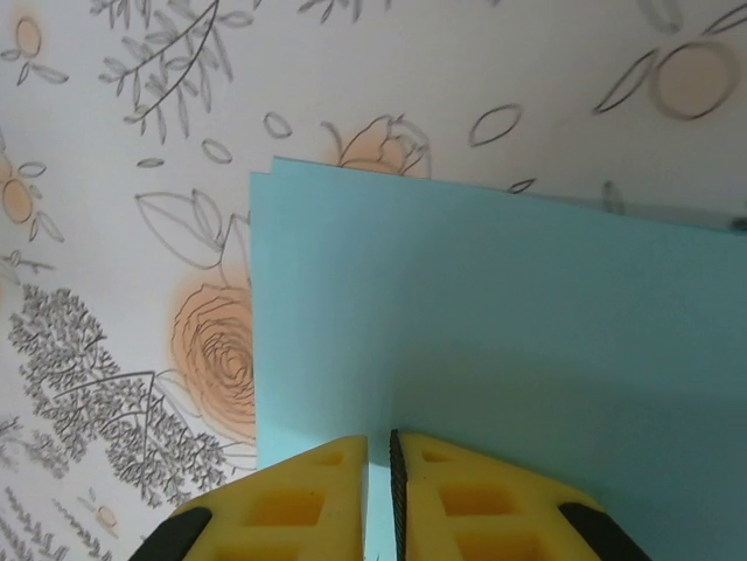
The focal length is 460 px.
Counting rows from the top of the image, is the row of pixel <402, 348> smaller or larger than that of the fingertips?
smaller
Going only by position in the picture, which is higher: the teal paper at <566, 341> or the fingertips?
the teal paper at <566, 341>
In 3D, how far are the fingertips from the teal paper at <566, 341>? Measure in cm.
~4.4 centimeters
